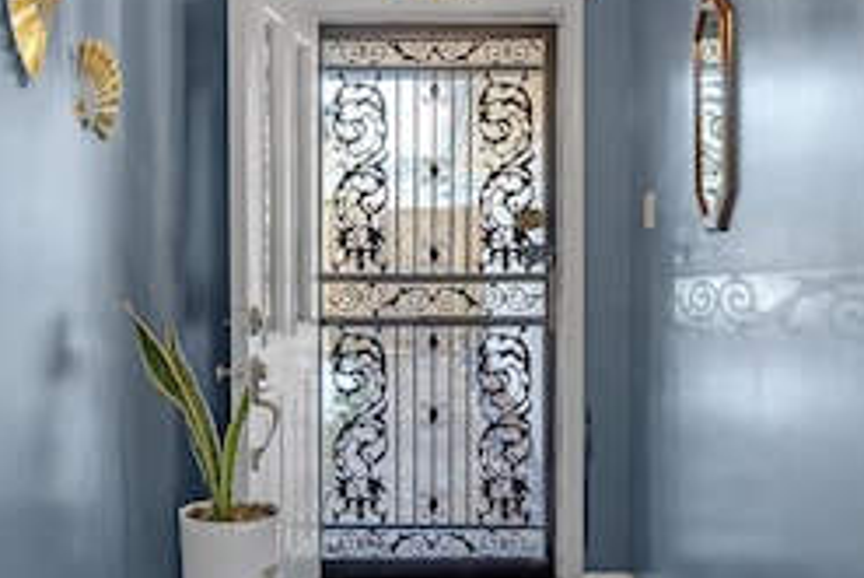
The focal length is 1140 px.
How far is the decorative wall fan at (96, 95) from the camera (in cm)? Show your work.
Edges: (100, 38), (98, 140)
True size: about 20.8 cm
Size in pixels = sqrt((100 - 98)^2 + (140 - 38)^2) = 102 px
Distance from the camera = focal length * true size / size in pixels = 1140 * 20.8 / 102 = 232.5 cm
